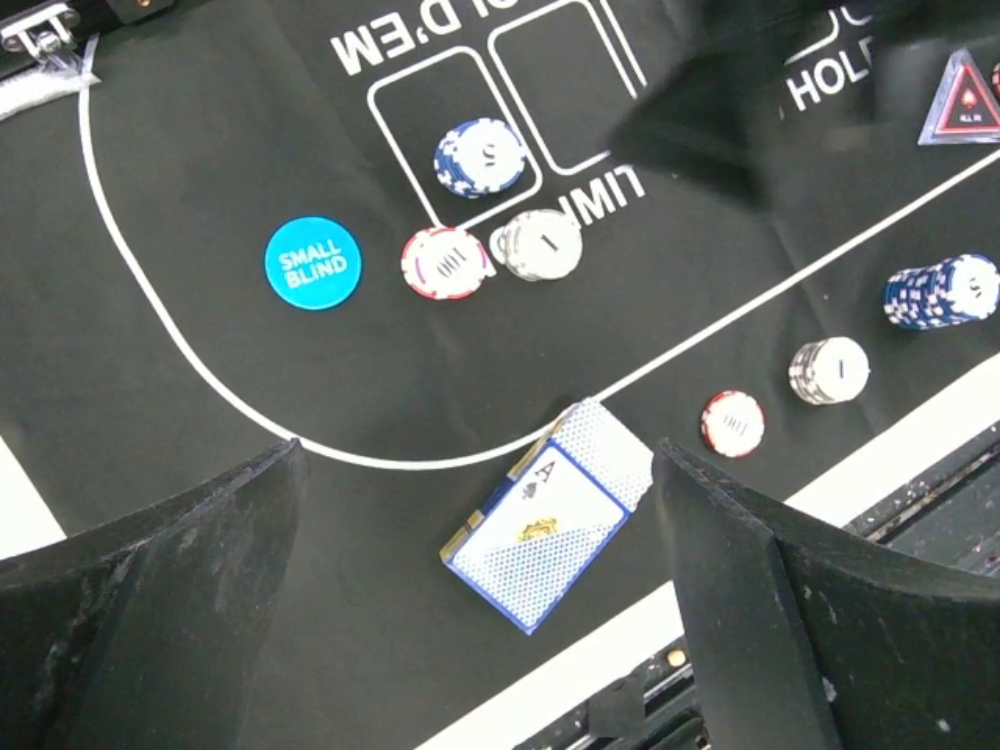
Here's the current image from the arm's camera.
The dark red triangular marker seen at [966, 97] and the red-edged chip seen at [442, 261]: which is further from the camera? The dark red triangular marker.
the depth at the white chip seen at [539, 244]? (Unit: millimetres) Approximately 348 millimetres.
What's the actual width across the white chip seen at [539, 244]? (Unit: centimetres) Approximately 5.3 centimetres.
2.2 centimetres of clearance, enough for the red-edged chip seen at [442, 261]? No.
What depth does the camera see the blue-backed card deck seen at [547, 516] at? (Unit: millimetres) Approximately 340 millimetres.
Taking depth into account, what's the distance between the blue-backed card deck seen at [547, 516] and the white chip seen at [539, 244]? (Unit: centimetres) Approximately 15.3 centimetres.
